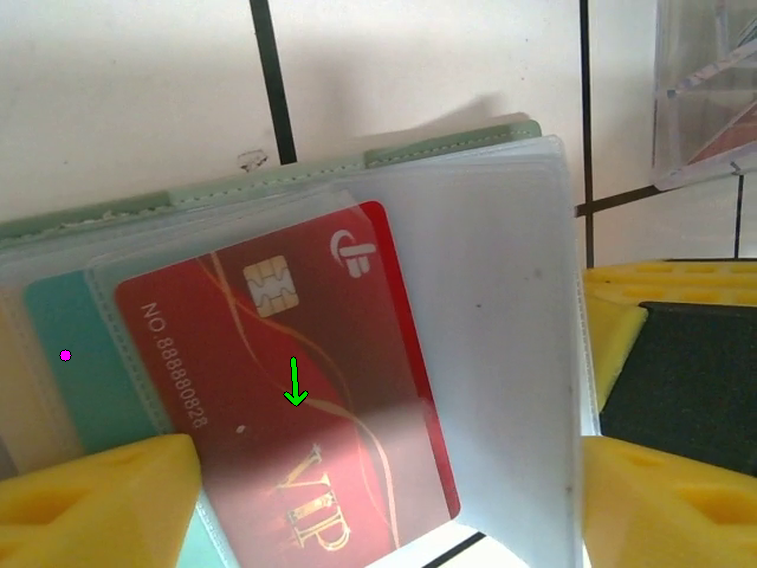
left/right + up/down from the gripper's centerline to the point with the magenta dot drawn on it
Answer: Correction is 6 cm left and 2 cm up.
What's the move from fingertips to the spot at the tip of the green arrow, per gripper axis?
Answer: 2 cm left, 1 cm up and 1 cm forward.
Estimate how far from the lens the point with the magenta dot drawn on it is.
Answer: Looks like 8 cm.
